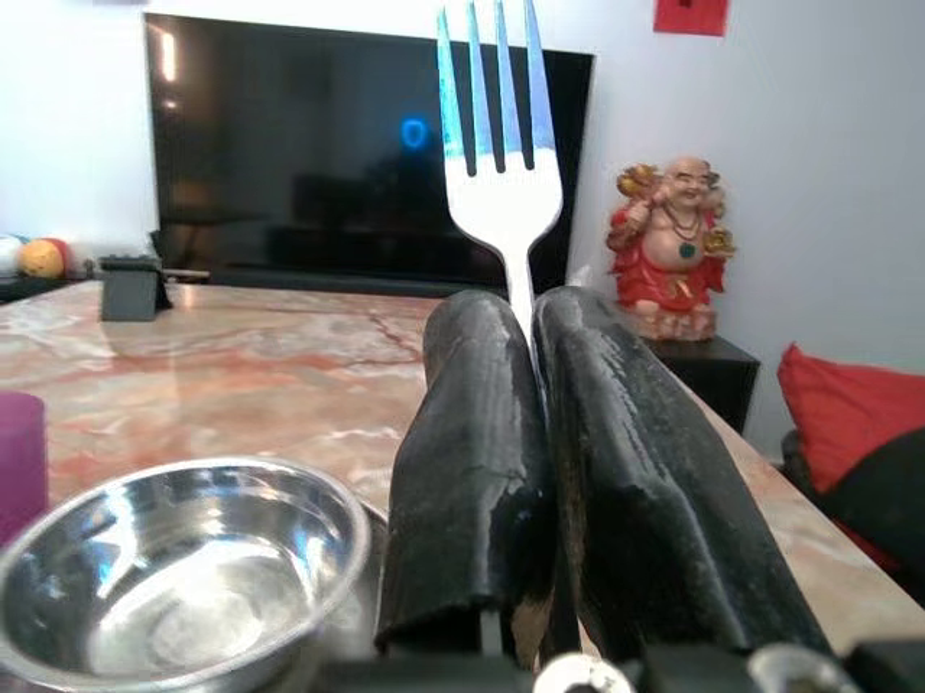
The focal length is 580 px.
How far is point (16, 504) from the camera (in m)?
0.28
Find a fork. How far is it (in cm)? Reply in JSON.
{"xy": [506, 210], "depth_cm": 11.9}
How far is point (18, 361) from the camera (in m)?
0.60
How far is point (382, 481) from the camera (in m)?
0.42
